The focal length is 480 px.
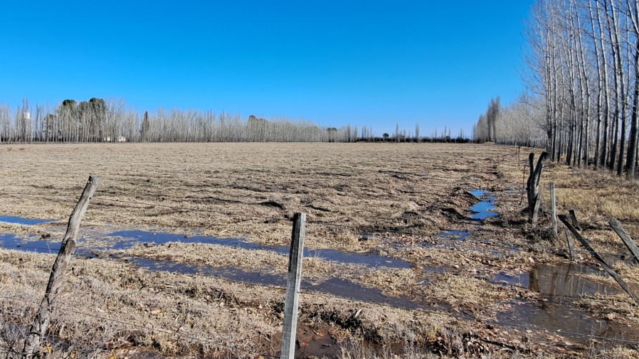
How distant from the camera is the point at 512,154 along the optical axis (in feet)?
189

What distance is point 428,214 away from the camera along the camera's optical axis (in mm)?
15498

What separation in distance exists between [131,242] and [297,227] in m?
8.48

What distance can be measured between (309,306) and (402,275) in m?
2.51

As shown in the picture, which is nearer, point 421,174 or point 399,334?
point 399,334

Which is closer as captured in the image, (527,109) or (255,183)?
(255,183)

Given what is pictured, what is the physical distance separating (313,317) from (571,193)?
15765 mm

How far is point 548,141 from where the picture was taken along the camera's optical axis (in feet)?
159

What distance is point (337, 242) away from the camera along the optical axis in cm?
1140

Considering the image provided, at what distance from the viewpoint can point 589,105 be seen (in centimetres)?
3292

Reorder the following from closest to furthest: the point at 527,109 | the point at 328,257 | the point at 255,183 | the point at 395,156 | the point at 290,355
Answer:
the point at 290,355, the point at 328,257, the point at 255,183, the point at 395,156, the point at 527,109

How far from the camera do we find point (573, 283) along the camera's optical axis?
868 centimetres

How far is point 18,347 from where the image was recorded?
383 cm

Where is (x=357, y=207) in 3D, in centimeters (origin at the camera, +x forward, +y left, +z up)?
(1643, -119, -85)

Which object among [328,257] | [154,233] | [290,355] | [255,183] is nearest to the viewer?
[290,355]

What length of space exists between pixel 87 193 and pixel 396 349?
12.6 ft

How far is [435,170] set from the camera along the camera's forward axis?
3405cm

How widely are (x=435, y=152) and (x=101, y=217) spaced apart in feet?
193

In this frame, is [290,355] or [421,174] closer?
[290,355]

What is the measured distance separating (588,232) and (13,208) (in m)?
15.9

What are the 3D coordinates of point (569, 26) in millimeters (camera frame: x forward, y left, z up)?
(33084, -16723, 10457)

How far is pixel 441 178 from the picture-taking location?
27824 mm

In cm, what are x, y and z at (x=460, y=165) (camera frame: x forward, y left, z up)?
(3913, -1088, 125)
